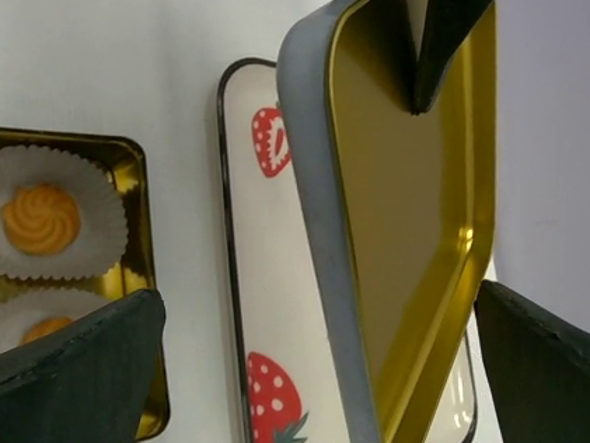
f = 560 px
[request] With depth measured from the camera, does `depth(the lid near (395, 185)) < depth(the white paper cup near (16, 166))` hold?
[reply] Yes
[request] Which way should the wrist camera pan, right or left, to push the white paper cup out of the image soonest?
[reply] Right
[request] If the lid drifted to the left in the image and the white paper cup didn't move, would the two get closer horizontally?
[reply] Yes
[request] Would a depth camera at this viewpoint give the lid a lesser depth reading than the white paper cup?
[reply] Yes
